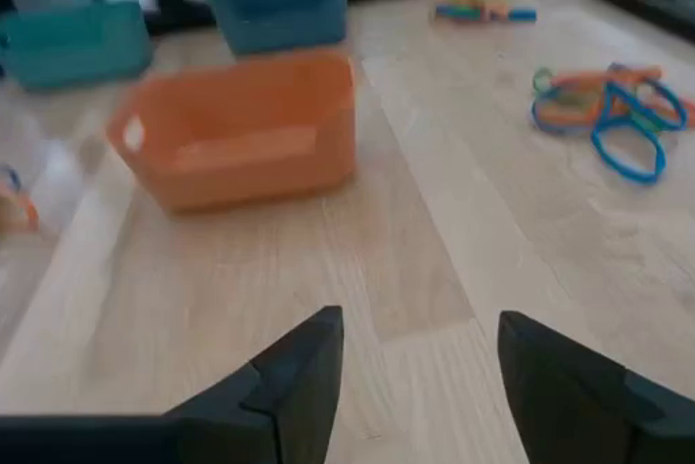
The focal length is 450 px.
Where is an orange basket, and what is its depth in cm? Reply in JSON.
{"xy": [238, 130], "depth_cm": 34.8}
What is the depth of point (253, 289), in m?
0.240
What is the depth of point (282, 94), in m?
0.337
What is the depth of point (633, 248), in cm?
23.5
